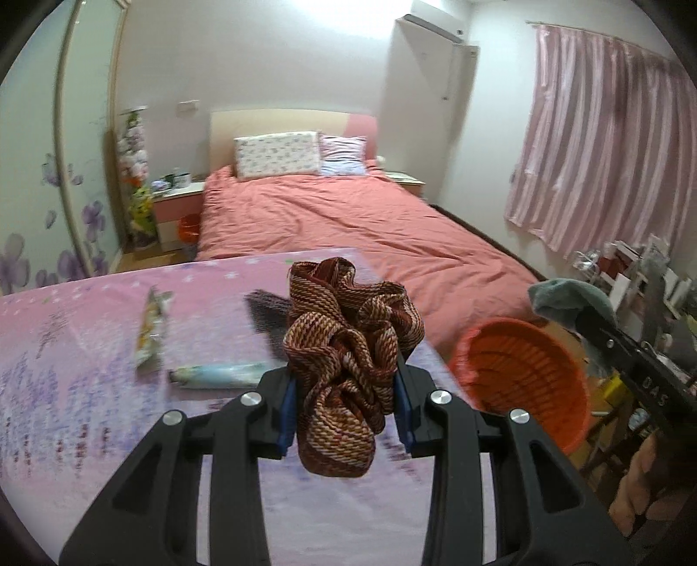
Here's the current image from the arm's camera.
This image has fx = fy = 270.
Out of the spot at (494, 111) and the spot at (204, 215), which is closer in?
the spot at (204, 215)
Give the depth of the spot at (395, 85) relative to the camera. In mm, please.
2081 mm
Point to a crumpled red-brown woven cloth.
(349, 348)
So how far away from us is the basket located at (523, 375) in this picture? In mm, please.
440 mm
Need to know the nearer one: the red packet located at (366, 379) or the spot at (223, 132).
I'd need a view that shows the red packet, and this one doesn't.
